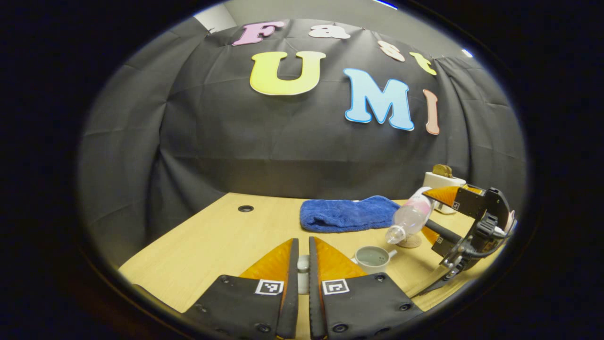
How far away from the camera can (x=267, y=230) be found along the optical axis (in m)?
0.381

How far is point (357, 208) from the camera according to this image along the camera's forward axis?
48.4 cm

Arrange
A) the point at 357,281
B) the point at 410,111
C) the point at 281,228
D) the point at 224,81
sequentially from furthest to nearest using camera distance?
the point at 410,111, the point at 224,81, the point at 281,228, the point at 357,281

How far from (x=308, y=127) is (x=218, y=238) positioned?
1.773 feet

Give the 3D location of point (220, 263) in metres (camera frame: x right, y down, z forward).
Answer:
(-0.160, 0.200, 0.217)

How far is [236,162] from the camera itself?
1.975ft

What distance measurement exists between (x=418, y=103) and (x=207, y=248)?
1113 mm

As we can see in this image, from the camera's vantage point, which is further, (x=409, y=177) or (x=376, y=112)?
(x=409, y=177)

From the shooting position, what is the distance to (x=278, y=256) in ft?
0.335

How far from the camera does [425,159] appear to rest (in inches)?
24.20

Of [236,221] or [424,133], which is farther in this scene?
[424,133]

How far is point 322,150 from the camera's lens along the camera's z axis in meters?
0.603

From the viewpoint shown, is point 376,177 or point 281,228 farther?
point 376,177

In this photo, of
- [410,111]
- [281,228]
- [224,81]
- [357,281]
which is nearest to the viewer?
[357,281]

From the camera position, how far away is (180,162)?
557 millimetres

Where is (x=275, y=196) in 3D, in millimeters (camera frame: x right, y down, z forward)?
(-116, 114, 665)

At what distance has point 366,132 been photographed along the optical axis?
23.25 inches

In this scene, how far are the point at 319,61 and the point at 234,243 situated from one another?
865 mm

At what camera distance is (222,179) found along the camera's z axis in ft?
2.073

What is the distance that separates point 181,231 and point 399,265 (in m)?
0.544

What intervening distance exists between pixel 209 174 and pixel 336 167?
1.897 feet

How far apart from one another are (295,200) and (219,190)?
0.374 metres

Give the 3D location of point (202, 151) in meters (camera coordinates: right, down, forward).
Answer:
(-0.440, -0.116, 0.564)
